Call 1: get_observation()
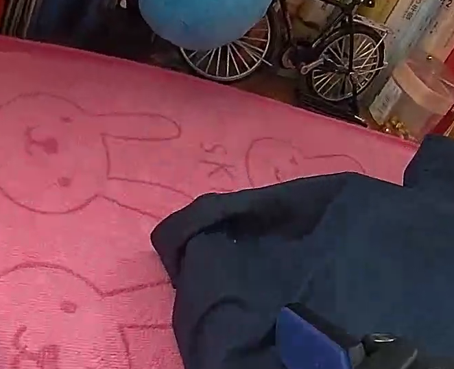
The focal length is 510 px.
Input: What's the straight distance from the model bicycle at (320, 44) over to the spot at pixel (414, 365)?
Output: Estimated: 285 mm.
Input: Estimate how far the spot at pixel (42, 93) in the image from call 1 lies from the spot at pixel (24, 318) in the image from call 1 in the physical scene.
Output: approx 122 mm
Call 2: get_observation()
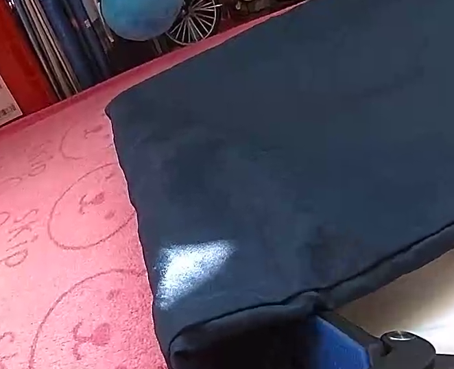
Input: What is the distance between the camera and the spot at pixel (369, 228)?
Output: Close to 144 mm.
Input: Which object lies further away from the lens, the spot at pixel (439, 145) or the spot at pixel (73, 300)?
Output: I'd go with the spot at pixel (73, 300).
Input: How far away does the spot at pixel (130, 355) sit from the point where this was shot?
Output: About 171 mm from the camera.
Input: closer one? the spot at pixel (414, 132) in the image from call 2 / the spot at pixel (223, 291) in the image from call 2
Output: Going with the spot at pixel (223, 291) in the image from call 2.
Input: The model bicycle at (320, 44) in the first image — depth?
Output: 344 mm from the camera.
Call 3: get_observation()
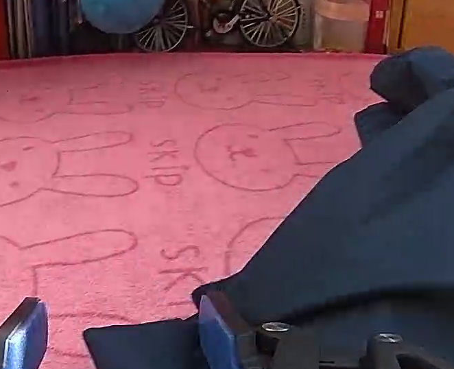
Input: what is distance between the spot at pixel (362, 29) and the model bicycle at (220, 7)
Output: Looks like 138 mm.
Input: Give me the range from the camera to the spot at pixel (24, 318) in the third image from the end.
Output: Approximately 153 mm.
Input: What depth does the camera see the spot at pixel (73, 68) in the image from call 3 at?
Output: I'd estimate 395 mm.
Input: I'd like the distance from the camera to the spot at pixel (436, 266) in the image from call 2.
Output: That's 156 mm.
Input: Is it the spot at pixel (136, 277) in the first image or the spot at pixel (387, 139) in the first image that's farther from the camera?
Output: That's the spot at pixel (387, 139) in the first image.
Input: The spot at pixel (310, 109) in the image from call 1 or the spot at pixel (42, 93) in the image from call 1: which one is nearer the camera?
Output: Pretty sure it's the spot at pixel (42, 93) in the image from call 1.
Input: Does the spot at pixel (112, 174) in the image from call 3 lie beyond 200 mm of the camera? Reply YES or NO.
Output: YES
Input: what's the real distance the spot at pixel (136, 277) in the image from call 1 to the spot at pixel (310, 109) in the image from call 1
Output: The distance is about 220 mm.
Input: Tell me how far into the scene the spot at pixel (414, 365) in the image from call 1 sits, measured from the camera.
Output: The spot at pixel (414, 365) in the image from call 1 sits about 92 mm away.
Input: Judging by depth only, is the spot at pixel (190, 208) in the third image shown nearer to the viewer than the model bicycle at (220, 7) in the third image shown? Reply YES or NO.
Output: YES
